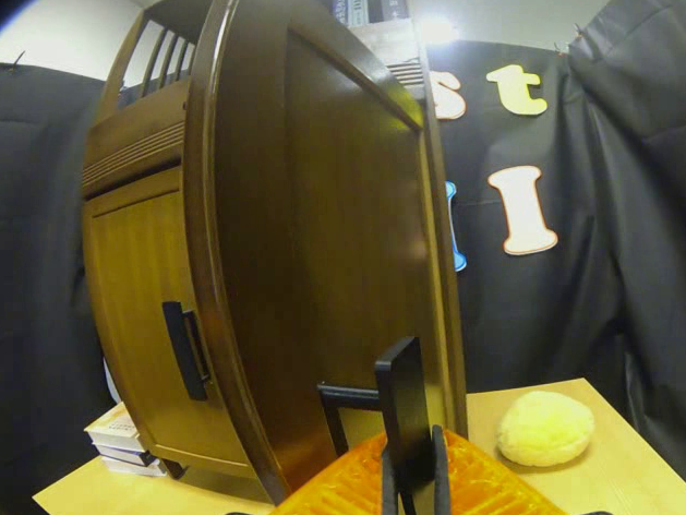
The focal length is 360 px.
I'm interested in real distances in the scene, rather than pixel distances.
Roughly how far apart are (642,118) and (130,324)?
121.8 cm

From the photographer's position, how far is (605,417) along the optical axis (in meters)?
0.489

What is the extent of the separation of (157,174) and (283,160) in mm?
392

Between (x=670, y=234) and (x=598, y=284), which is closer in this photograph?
(x=670, y=234)

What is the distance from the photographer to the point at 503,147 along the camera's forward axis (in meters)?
1.077

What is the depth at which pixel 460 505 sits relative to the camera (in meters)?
0.069

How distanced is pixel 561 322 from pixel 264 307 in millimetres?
1130

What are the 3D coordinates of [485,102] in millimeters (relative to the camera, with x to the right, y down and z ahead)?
(497, -679, 1127)

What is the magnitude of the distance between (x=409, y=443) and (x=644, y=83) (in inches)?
41.12

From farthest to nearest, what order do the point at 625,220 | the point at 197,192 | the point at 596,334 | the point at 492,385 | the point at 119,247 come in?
the point at 492,385, the point at 596,334, the point at 625,220, the point at 119,247, the point at 197,192

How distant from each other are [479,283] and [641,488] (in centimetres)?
85.6

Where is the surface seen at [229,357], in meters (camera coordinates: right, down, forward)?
(-0.041, 0.038, 0.114)

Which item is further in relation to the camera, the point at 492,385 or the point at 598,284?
the point at 492,385

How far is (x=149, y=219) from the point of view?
44.3 centimetres

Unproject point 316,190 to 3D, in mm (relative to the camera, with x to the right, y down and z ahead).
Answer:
(-13, -35, 162)

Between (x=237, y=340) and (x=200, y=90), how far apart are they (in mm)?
102

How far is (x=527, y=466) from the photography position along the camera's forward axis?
44.2cm

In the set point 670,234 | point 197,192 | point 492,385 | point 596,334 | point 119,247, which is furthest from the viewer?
point 492,385

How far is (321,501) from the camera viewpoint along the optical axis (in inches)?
3.08

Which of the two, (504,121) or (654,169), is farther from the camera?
(504,121)

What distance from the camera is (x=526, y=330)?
1.006 metres

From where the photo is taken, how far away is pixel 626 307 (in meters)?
0.723

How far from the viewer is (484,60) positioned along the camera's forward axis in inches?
45.76
